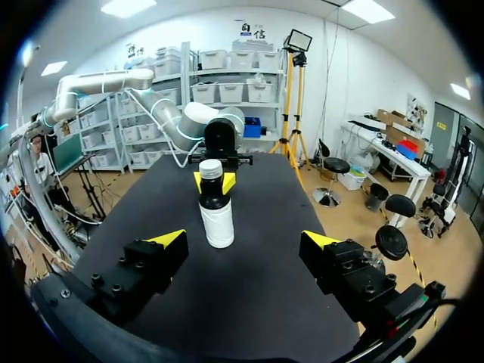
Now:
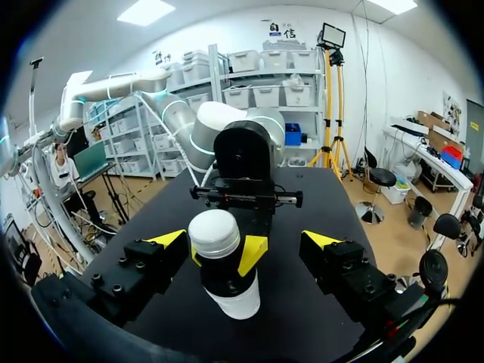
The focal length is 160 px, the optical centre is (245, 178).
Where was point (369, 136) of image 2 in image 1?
[326, 130]
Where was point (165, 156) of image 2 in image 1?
[132, 148]
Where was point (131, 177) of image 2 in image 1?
[100, 171]
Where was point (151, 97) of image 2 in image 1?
[140, 94]
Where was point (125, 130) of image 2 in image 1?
[95, 123]
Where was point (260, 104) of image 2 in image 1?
[224, 100]
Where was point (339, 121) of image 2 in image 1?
[297, 116]
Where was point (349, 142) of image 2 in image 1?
[307, 135]
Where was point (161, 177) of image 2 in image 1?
[129, 170]
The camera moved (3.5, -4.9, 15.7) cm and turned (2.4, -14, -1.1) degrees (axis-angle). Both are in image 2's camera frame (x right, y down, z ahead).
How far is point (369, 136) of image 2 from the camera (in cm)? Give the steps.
Match in image 1: (326, 130)
Lens distortion: too large to triangulate
Estimated depth ~ 176.3 cm
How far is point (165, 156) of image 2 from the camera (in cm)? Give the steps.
Match in image 1: (132, 148)
Lens distortion: too large to triangulate
Estimated depth ~ 227.3 cm
